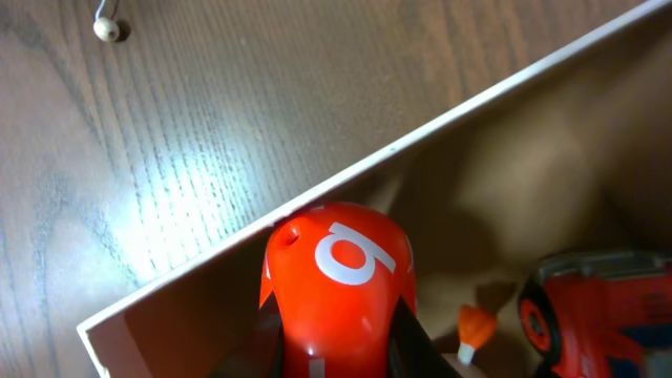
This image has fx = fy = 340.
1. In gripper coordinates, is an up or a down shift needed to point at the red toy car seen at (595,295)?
down
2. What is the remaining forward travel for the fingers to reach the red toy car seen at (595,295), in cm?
around 3.2 cm
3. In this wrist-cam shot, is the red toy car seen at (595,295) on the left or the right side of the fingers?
right
